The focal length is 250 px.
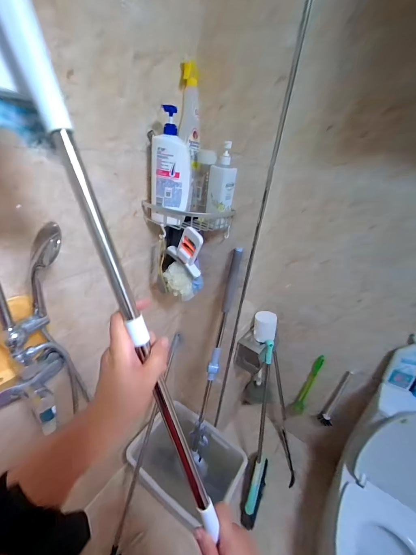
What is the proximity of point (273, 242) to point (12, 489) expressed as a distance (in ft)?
3.344

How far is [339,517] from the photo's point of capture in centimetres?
80.5

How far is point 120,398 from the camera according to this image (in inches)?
10.80

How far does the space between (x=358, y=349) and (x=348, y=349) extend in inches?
2.73

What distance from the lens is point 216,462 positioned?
40.53 inches

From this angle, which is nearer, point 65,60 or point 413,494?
point 65,60

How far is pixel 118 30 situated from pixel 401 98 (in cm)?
68.7

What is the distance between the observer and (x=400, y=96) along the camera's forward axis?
2.086 feet

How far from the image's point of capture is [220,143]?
714mm

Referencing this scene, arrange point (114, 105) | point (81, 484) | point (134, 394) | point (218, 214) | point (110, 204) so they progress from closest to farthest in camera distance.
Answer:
point (134, 394) < point (114, 105) < point (110, 204) < point (218, 214) < point (81, 484)

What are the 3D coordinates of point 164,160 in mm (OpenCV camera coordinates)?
(-109, -294, 631)

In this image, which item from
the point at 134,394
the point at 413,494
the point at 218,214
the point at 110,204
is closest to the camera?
the point at 134,394

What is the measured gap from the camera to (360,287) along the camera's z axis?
945mm

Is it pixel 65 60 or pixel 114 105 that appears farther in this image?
pixel 114 105

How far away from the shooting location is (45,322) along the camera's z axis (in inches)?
21.86

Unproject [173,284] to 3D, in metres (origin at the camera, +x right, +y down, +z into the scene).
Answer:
(-0.106, 0.022, 0.778)

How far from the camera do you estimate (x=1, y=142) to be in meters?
0.426

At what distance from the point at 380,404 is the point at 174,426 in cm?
90.6

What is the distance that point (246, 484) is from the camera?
38.59 inches

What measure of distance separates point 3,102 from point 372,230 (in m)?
0.928

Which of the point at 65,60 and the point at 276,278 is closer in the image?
the point at 65,60

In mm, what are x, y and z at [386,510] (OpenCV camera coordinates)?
(527, 688, 741)

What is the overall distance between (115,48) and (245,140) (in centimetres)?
34.4
